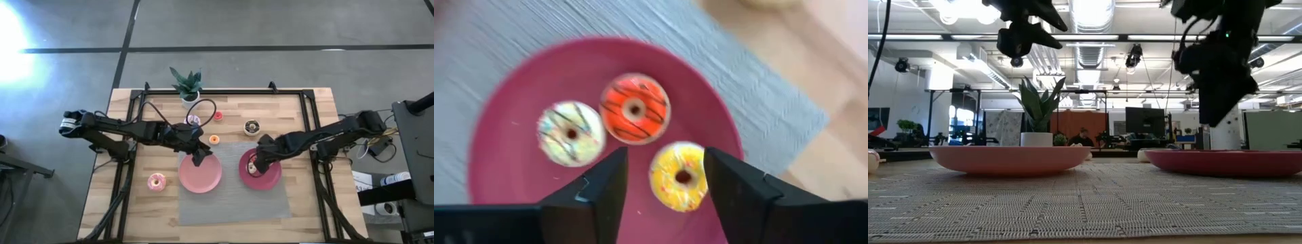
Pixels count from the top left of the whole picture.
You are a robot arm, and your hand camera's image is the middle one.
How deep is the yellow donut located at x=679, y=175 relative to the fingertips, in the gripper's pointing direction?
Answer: That'd be 4.3 centimetres.
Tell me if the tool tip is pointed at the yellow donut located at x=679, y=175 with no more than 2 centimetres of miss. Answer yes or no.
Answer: No.
